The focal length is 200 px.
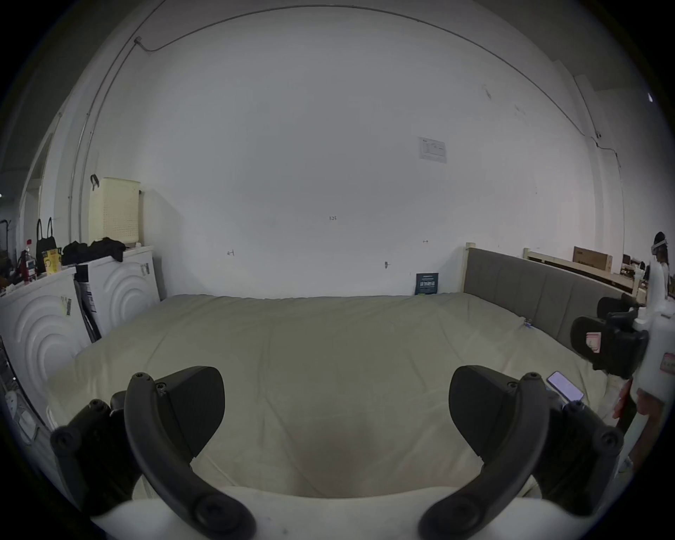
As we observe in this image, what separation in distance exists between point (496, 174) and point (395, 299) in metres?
1.342

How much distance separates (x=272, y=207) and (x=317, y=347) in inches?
33.50

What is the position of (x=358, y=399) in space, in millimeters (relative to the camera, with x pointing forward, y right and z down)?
(432, 51, 324)

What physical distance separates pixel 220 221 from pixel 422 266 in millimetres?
1352

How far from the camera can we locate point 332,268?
122.1 centimetres

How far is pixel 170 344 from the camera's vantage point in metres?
0.553

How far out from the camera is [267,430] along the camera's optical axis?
1.064 ft

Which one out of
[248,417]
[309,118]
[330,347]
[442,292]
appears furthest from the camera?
[442,292]

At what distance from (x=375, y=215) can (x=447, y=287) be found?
0.744m

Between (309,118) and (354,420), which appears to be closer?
(354,420)

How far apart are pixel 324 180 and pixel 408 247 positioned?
676 mm

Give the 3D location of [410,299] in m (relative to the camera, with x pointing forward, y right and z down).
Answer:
(1.116, 0.429, 0.170)

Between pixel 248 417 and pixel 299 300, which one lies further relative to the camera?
pixel 299 300

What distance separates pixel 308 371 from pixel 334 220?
2.848 ft

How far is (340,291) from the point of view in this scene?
1.259 meters

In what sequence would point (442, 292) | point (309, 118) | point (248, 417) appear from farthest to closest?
point (442, 292), point (309, 118), point (248, 417)

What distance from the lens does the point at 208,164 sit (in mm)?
1009

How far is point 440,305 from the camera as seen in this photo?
100.3 centimetres

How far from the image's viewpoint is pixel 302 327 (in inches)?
31.45

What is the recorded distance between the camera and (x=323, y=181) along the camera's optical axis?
3.633 feet

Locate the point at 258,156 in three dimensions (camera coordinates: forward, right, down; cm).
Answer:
(103.7, -48.8, -69.9)

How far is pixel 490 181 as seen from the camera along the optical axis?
1.171 meters

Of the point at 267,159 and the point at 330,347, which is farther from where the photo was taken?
the point at 267,159
